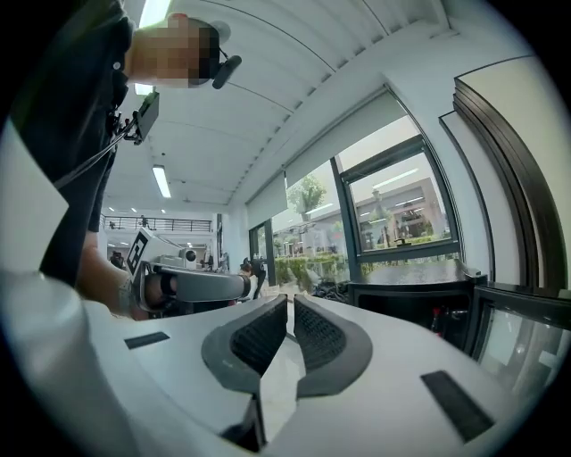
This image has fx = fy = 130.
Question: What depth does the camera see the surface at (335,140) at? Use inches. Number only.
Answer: 51

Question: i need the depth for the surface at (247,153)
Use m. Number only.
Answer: 2.06

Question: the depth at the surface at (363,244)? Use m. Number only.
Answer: 1.15

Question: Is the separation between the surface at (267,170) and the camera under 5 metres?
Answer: yes

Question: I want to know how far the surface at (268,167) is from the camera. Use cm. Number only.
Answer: 210

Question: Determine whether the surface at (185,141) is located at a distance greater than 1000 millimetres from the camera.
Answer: yes

